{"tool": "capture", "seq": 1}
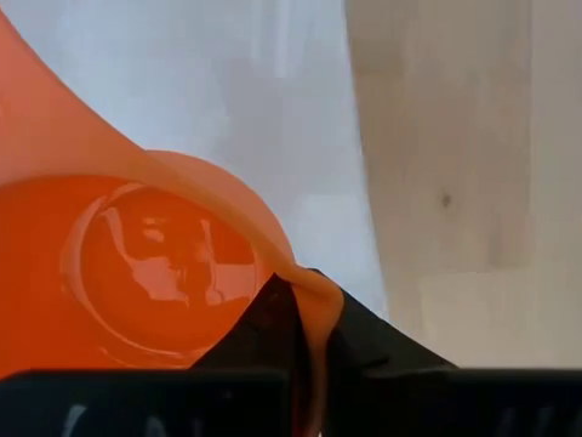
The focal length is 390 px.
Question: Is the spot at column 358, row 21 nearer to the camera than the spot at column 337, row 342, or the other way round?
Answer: spot at column 337, row 342

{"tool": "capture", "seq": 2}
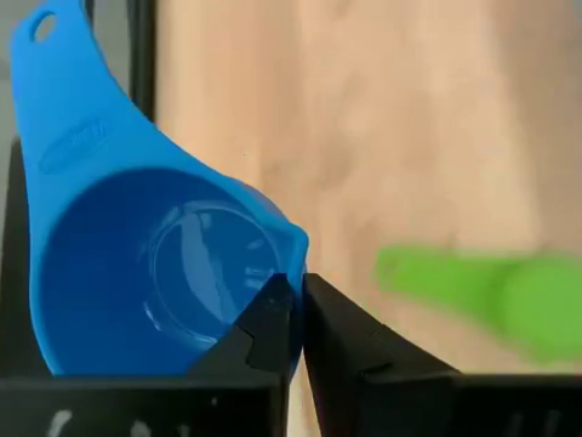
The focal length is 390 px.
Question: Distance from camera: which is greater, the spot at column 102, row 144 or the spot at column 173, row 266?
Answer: spot at column 173, row 266

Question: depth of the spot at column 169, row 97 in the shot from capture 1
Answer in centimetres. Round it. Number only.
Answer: 17

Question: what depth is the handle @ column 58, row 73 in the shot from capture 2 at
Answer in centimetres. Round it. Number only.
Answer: 12

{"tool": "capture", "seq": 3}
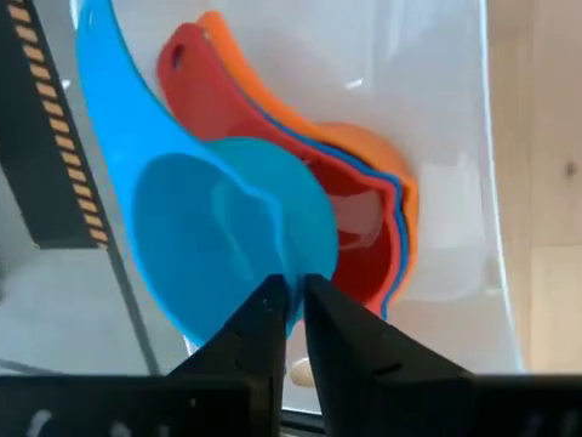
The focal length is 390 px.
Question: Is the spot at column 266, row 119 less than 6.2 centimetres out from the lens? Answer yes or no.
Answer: no

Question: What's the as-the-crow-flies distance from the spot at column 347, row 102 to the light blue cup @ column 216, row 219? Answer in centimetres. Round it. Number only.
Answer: 10

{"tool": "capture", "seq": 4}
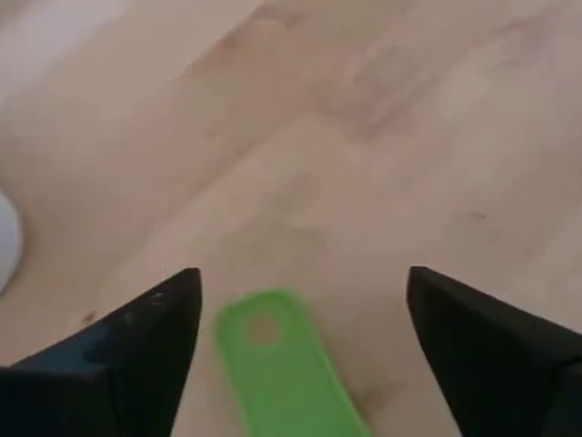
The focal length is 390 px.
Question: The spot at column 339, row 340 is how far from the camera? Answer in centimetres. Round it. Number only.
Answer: 12

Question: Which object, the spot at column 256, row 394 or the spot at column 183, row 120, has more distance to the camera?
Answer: spot at column 183, row 120

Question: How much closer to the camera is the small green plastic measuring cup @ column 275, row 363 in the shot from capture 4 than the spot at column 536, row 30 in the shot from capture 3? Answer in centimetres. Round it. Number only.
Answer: 4

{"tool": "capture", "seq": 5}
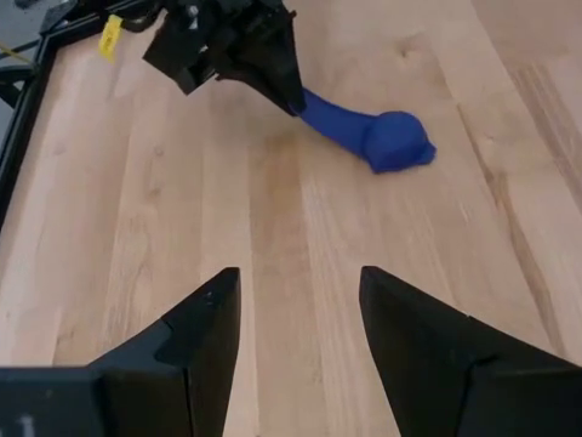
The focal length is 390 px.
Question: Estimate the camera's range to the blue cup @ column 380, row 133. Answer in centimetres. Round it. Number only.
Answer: 32

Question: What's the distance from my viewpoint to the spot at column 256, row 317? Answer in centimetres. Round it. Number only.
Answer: 30

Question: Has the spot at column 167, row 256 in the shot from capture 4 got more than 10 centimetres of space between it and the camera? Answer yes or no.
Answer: yes

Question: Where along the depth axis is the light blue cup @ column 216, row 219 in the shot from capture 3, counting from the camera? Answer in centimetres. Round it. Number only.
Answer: 13

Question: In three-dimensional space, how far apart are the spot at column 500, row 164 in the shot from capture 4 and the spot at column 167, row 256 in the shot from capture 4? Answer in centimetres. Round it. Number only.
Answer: 12

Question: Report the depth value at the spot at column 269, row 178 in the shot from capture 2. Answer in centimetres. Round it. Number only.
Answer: 32

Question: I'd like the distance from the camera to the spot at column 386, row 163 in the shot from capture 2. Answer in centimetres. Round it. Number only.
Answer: 29

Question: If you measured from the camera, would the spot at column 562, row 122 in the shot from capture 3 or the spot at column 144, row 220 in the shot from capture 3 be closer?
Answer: spot at column 144, row 220 in the shot from capture 3

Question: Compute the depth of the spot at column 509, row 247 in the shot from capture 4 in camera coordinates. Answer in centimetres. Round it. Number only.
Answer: 13

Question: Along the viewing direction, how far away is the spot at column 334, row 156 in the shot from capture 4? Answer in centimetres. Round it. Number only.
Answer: 14

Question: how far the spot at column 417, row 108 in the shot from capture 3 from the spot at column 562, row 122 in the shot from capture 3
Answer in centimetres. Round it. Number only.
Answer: 6

